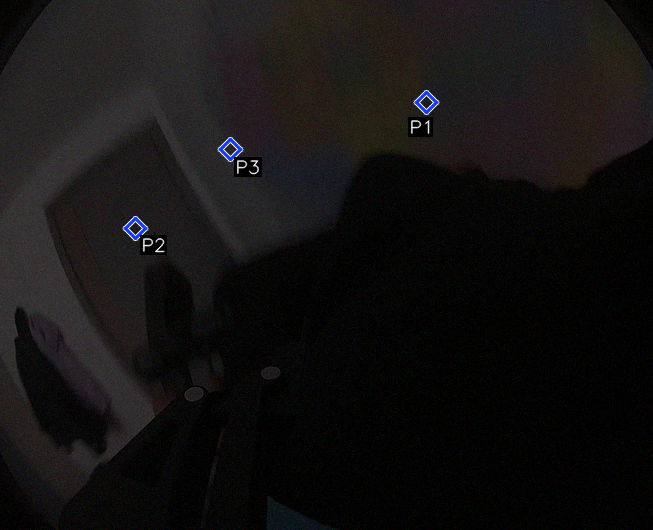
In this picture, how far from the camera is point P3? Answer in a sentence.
That's 576 mm.
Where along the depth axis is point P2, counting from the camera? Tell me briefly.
Roughly 1122 mm.
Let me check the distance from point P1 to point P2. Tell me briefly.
Approximately 1516 mm.
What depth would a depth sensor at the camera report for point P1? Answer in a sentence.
The depth is 168 mm.
